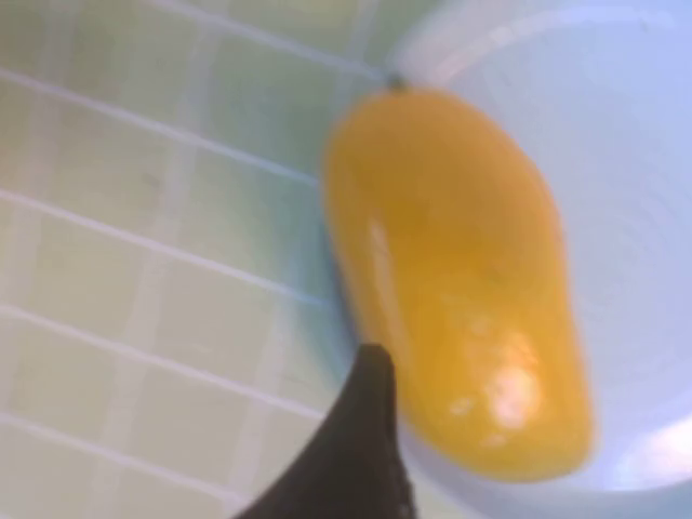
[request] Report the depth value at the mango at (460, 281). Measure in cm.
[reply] About 18.0 cm from the camera.
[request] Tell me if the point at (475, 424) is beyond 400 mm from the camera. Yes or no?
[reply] No.
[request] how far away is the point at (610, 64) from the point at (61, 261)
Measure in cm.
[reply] Approximately 21.2 cm.
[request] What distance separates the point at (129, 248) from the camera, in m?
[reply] It's 0.249 m away.
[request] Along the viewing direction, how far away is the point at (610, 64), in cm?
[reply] Approximately 22.9 cm.
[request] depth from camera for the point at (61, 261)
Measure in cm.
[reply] 25.2 cm, roughly.
